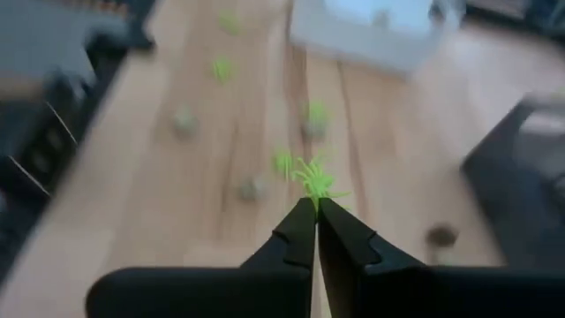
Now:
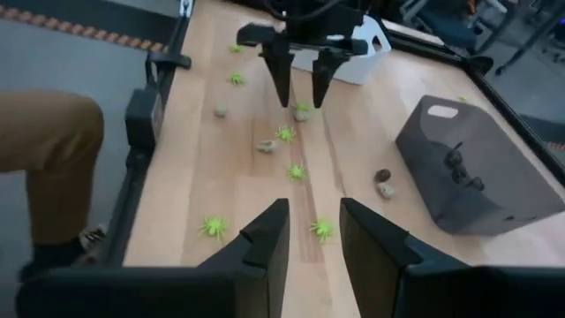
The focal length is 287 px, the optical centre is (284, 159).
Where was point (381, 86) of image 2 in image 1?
[440, 73]
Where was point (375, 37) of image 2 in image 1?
[435, 0]
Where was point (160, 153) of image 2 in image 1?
[63, 205]
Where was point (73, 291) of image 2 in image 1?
on the gripper
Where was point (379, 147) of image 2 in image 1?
[436, 178]
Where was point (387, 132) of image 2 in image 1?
[450, 149]
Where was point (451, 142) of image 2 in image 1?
[552, 169]
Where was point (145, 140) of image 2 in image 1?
[23, 191]
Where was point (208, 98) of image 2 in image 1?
[170, 101]
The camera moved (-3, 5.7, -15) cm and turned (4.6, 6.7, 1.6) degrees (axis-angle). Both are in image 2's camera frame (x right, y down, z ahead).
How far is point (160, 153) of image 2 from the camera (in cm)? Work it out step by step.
Match in image 1: (63, 205)
Lens distortion: small
Without the rotation = (63, 205) rotated by (-4.6, -6.7, -1.6) degrees = (1, 243)
Shift in x = 1 − 160 = -159 px
Pixels from centre = 1 − 284 = -283 px
Depth = (focal length × move right − pixels from centre × move ahead) ÷ shift = (287 × (-3) − (-283) × (-15)) ÷ (-159) = (-861 − 4245) ÷ (-159) = -5106 ÷ (-159) = 32.1 cm
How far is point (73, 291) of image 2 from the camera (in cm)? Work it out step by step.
Match in image 1: it moves with the camera, so can't triangulate
Depth by eye ≈ 3.6 cm
